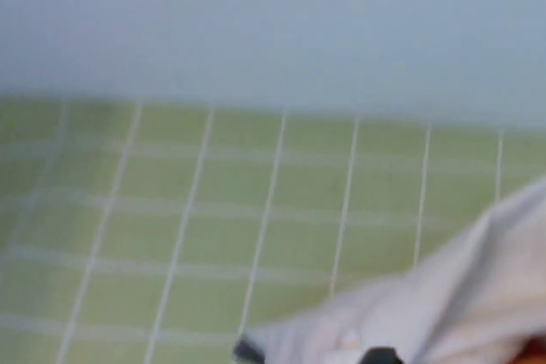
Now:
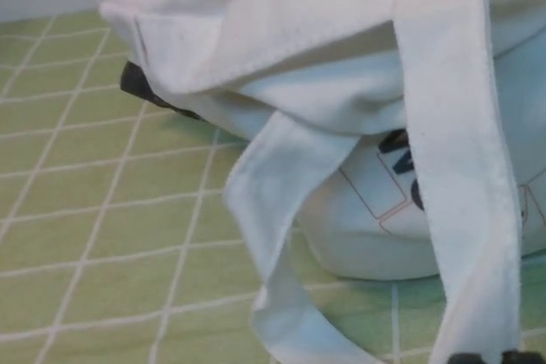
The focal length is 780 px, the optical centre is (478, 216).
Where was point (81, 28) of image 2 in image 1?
[175, 124]
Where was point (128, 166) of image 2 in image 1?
out of view
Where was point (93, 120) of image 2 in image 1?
[191, 307]
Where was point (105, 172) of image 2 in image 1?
out of view
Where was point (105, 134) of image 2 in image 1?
[204, 336]
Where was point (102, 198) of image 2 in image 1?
out of view
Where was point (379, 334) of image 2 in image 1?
out of view
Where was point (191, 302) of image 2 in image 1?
out of view
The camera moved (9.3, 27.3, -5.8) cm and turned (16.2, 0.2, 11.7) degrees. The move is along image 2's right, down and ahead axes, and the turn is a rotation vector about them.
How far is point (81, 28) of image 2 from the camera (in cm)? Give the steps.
Same point in image 1: (175, 124)
Lens distortion: small
With the camera's turn undone = (175, 124) rotated by (-16.2, -0.2, -11.7) degrees = (177, 410)
Shift in y = 410 - 28 = 382 px
Pixels from centre = 410 - 216 = 194 px
Depth = (focal length * move down - pixels from centre * move ahead) / shift = (780 * 27.3 - 194 * (-5.8)) / 382 = (21294 - (-1125.2)) / 382 = 22419.2 / 382 = 58.7 cm
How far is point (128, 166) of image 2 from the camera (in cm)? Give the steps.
Same point in image 1: out of view, so can't triangulate
Depth: about 44.2 cm
